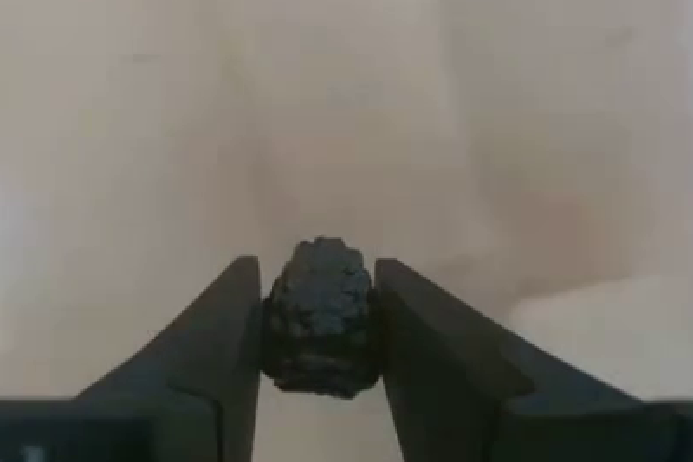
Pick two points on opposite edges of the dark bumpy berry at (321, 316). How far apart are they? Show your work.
True span ≈ 2.8 cm
Edges: (318, 394), (326, 238)
Span in the image = sqrt((326 - 318)^2 + (394 - 238)^2) = 156 px
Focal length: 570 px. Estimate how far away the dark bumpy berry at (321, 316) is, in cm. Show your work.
Depth = focal length * true span / span in the image = 570 * 2.8 / 156 = 10.2 cm
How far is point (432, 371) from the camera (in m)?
0.07
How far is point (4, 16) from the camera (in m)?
0.15
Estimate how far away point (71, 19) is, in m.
0.15
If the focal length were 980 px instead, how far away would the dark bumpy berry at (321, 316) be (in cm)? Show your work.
Depth = focal length * true span / span in the image = 980 * 2.8 / 156 = 17.6 cm
